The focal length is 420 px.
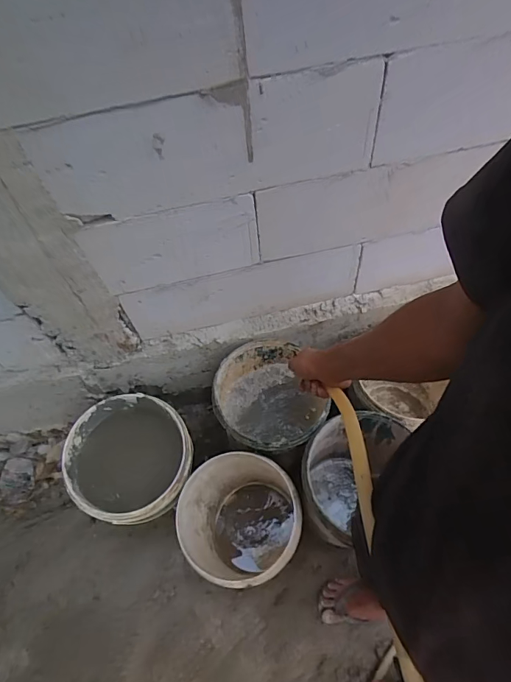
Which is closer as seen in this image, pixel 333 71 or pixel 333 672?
pixel 333 71

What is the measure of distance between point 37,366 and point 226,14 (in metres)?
0.898

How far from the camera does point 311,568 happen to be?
3.915 ft

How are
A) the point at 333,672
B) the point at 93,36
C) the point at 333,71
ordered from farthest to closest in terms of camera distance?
1. the point at 333,672
2. the point at 333,71
3. the point at 93,36

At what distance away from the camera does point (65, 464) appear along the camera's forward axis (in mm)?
1037

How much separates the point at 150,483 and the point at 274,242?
636 millimetres

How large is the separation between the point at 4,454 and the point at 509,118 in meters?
1.672

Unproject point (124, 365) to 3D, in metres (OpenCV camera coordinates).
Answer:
(-0.363, 0.068, 1.155)

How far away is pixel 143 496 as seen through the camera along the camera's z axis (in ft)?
3.250

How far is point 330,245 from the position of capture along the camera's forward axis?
0.959 meters

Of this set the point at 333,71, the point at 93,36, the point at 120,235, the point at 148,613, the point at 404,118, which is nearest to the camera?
the point at 93,36

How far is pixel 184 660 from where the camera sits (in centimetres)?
111.0

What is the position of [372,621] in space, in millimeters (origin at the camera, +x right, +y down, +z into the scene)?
(310, 742, 1104)

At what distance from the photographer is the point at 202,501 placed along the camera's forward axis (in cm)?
116.7

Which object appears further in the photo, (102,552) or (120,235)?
(102,552)

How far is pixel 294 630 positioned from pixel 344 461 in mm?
478

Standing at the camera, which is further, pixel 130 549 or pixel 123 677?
pixel 130 549

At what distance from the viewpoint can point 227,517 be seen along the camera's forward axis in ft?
4.142

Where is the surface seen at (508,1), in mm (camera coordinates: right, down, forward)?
(382, -512, 631)

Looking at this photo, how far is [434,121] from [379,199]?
16.8cm

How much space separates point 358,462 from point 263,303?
2.006 ft

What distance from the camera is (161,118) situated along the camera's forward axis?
2.122 feet

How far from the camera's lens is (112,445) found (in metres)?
1.080
